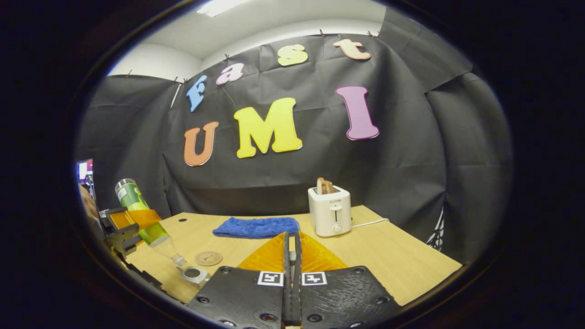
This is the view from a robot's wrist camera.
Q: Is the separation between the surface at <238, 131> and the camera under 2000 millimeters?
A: Yes
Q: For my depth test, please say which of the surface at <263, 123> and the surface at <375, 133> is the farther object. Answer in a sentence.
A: I'd go with the surface at <263, 123>.
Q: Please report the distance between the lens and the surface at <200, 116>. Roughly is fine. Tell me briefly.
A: Estimated at 836 millimeters.
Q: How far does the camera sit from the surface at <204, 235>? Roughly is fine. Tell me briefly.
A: 470 millimeters or so.
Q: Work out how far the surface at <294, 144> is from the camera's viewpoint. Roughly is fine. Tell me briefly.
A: About 671 millimeters.
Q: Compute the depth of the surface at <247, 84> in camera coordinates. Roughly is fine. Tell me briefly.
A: Estimated at 776 millimeters.
